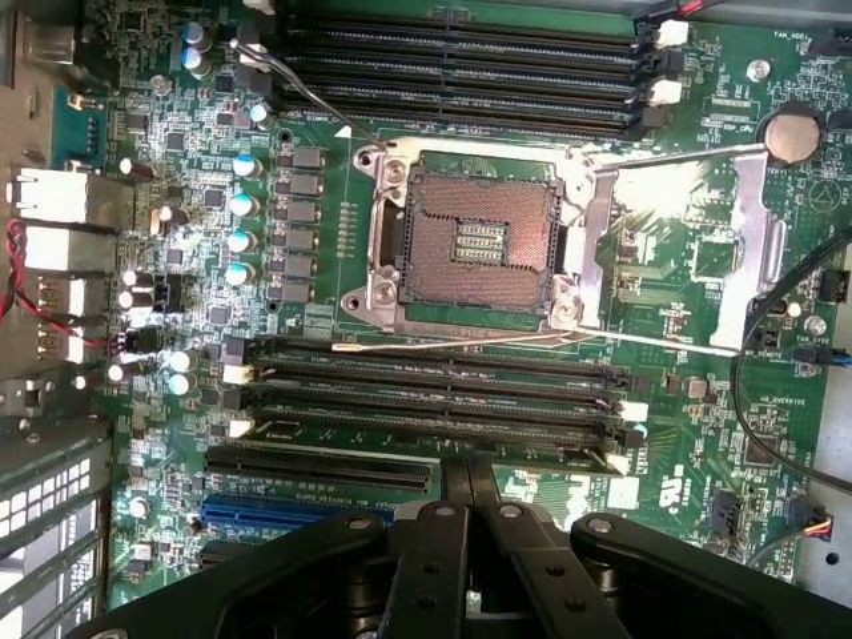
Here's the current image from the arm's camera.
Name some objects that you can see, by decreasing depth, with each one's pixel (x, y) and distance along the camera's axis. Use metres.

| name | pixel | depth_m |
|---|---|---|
| black cable | [767, 550] | 0.208 |
| green computer motherboard | [200, 139] | 0.204 |
| black cable | [265, 59] | 0.184 |

